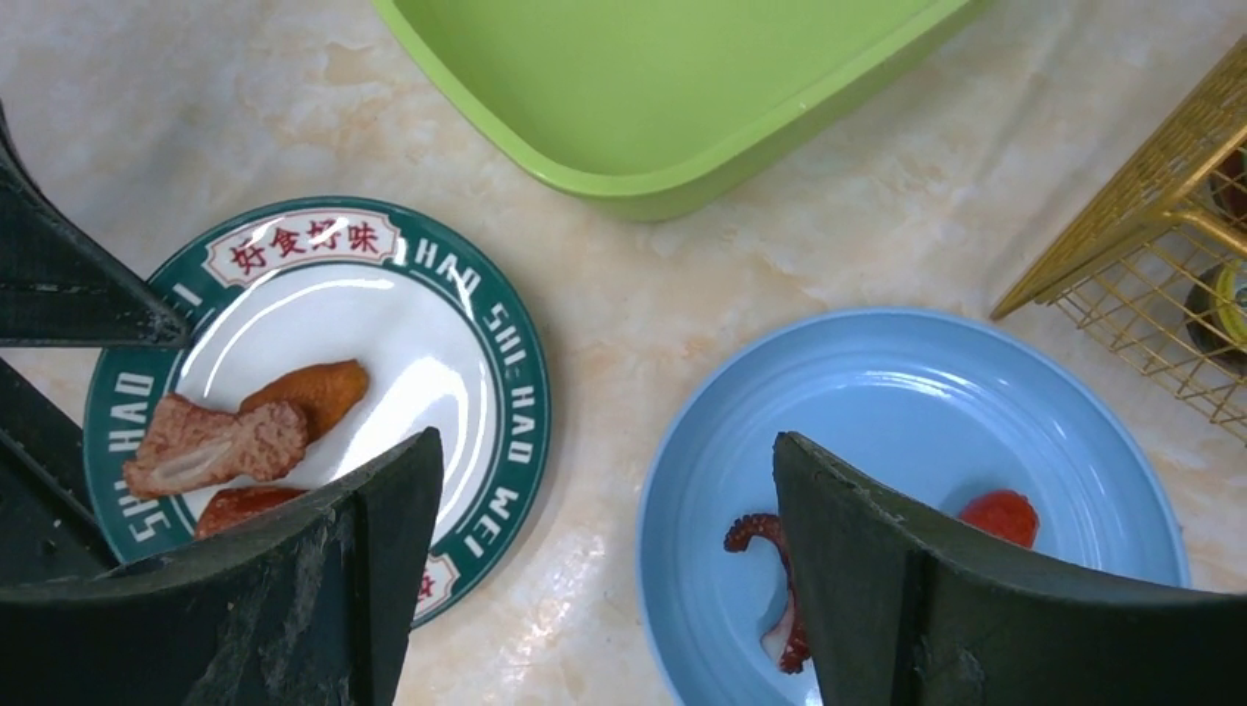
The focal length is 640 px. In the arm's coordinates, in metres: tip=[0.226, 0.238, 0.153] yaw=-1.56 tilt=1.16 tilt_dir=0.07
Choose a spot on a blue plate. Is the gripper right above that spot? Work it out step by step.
Blue plate: at (959, 418)
Going straight down, the gripper lands at: (650, 488)
Offset right in the image ≈ 0.130 m
Offset up in the image ≈ 0.030 m
Image right, in the arm's axes = (cos(yaw), sin(yaw)) = (cos(-1.56), sin(-1.56)) = (0.011, -1.000)
Image up, in the arm's axes = (-sin(yaw), cos(yaw)) = (1.000, 0.011)
Move = offset right × image right + offset up × image up = 0.130 × (0.011, -1.000) + 0.030 × (1.000, 0.011) = (0.031, -0.130) m
Goal = tip + move = (0.226, 0.238) + (0.031, -0.130) = (0.257, 0.108) m
Distance to move = √(0.031² + (-0.130)²) = 0.134 m
Lined up (within 0.02 m)? 0.134 ≥ 0.02, so no
